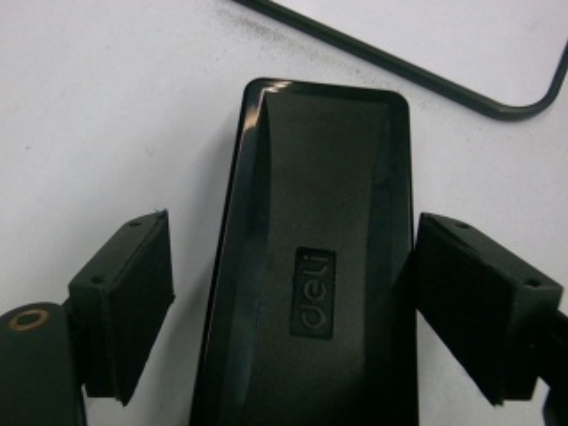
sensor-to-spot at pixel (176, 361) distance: 11 cm
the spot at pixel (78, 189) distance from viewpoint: 13 cm
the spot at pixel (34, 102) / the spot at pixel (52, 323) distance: 12 cm
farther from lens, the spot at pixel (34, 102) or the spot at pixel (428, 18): The spot at pixel (428, 18)
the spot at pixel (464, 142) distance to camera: 15 cm
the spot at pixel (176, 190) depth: 13 cm
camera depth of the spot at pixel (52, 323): 6 cm
